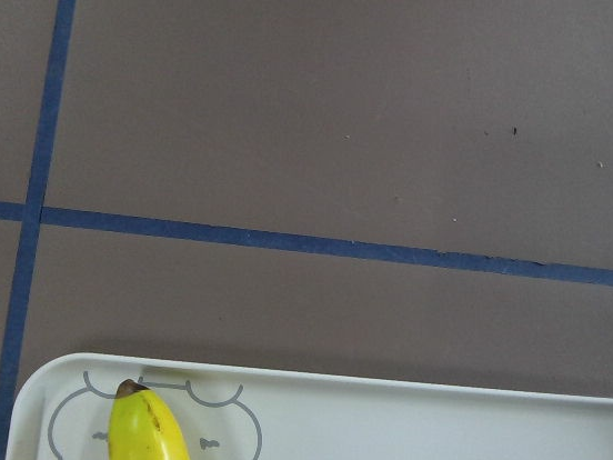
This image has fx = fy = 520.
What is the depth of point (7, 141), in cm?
29.1
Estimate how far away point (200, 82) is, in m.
0.31
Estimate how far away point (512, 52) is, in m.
0.33
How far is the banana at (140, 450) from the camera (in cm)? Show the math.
Physical size ~ 3.6 cm
Edges: (109, 456), (184, 443)
Apparent size = sqrt((184 - 109)**2 + (456 - 443)**2) = 76 px
Distance = focal length * physical size / apparent size = 520 * 3.6 / 76 = 24.6 cm
